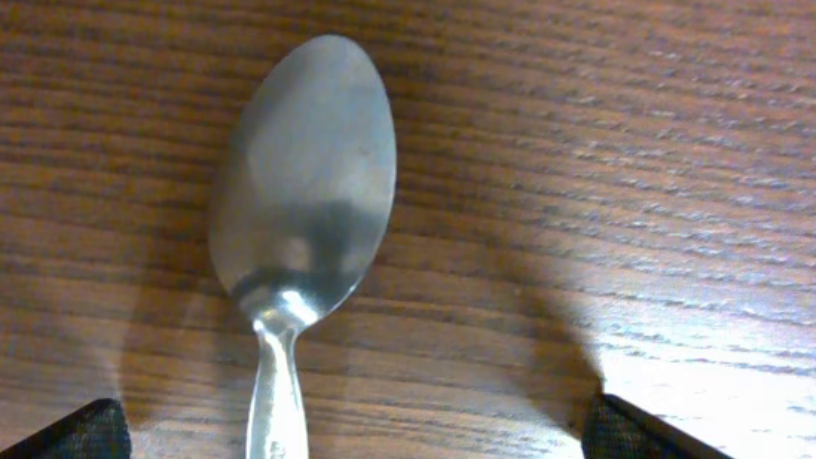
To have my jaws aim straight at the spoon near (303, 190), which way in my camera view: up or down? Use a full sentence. Pointing the TCP at the spoon means moving it in the image up.
